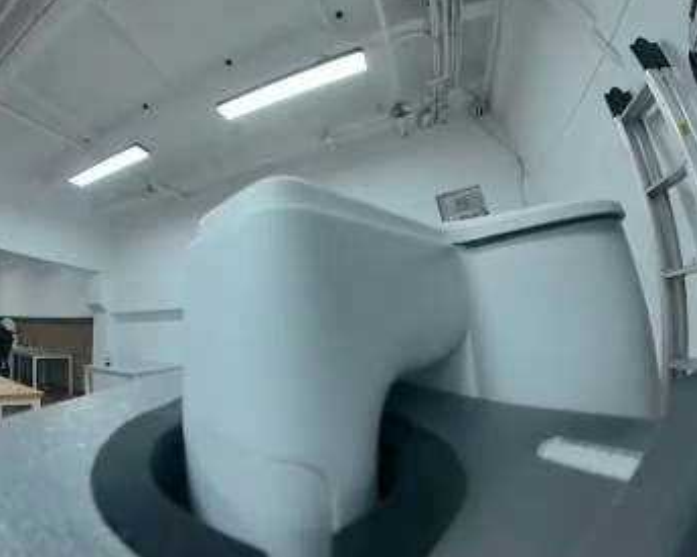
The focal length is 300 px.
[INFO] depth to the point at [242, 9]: 1509 millimetres
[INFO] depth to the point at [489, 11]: 1720 millimetres
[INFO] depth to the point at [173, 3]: 1288 millimetres
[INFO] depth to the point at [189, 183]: 3172 millimetres
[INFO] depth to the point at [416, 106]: 2555 millimetres
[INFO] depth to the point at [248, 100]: 1764 millimetres
